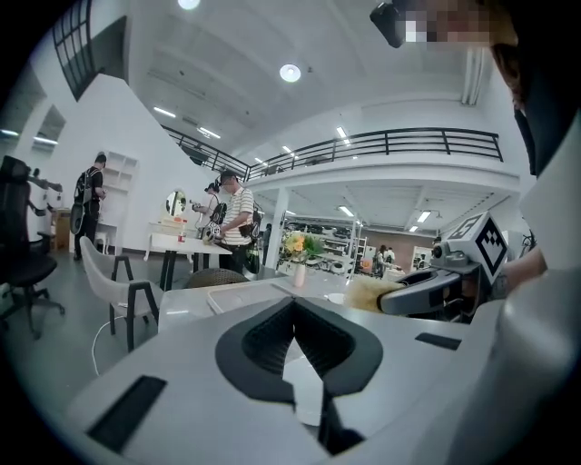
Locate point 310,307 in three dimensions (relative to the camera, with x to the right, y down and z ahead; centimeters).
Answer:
(1.4, 5.4, 8.9)

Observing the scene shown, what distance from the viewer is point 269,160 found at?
462.1cm

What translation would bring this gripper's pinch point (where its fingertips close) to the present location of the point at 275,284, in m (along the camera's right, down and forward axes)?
(-0.084, 0.200, 0.509)

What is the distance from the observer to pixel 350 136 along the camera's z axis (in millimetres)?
2758

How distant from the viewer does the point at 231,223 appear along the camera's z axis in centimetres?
134.9

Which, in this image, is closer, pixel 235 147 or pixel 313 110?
pixel 313 110

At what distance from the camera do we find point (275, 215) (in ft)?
12.431

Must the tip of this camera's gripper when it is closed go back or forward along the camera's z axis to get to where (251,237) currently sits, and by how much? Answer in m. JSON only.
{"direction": "forward", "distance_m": 1.379}

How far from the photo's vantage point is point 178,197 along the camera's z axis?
8.134 feet

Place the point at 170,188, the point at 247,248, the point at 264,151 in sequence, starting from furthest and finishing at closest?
the point at 264,151, the point at 170,188, the point at 247,248

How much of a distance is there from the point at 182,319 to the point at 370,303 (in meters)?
0.424

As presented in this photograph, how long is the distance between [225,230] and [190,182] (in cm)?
244.5

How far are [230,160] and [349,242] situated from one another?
208.96 inches

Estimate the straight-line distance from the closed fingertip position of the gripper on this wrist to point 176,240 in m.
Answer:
1.455

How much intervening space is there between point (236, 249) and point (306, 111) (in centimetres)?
432.0

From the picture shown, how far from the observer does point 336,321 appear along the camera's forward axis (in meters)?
0.067

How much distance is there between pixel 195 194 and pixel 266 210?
3047 mm

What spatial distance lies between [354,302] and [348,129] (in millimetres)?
4416

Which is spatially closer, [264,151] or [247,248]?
[247,248]

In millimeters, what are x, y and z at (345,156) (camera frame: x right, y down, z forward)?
(1251, -1733, 2848)

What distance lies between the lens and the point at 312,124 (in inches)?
138.29

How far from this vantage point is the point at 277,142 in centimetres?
442.0

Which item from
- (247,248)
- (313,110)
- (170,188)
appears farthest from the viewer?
(313,110)

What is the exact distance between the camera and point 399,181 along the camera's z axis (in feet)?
7.198

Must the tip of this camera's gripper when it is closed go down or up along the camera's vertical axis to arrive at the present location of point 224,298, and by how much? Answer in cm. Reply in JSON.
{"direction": "down", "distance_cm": 17.5}

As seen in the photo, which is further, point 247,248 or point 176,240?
point 247,248

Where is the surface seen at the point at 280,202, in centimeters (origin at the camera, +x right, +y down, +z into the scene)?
(-32.6, -82.0, 381.9)
